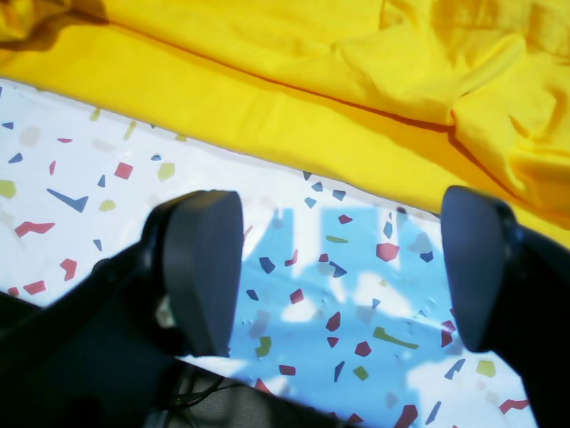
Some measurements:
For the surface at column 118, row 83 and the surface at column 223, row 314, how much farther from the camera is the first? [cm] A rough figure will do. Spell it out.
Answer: Sixteen centimetres.
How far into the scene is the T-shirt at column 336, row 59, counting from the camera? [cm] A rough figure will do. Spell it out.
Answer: Twenty-three centimetres.
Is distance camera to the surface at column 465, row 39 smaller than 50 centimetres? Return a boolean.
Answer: True
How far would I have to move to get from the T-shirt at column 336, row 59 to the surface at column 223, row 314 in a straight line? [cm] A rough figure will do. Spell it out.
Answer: Nineteen centimetres.
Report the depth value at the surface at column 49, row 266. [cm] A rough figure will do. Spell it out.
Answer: Twenty-four centimetres.
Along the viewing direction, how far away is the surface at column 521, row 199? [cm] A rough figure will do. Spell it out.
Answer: Twenty-three centimetres.
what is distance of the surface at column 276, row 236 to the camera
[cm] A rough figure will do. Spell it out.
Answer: Twenty-five centimetres.
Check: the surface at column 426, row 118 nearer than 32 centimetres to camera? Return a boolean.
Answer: True
